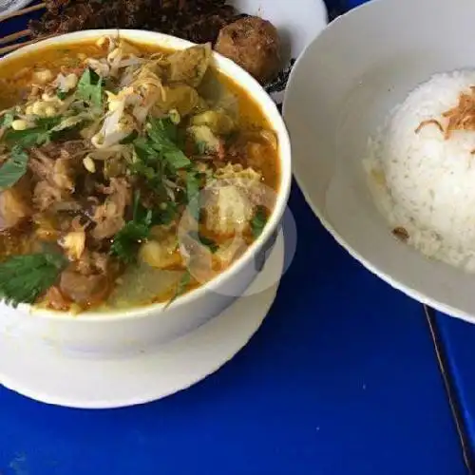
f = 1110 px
* **the meatball at (252, 47) camera distance (centimetres):** 64.4
* **the meatball at (252, 47) → the surface at (255, 181) length (centimetres):** 17.7
* **the surface at (43, 237) vs the surface at (465, 284) farther:** surface at (465, 284)
* **depth order the surface at (290, 37) vs the surface at (255, 181) - farther:** surface at (290, 37)
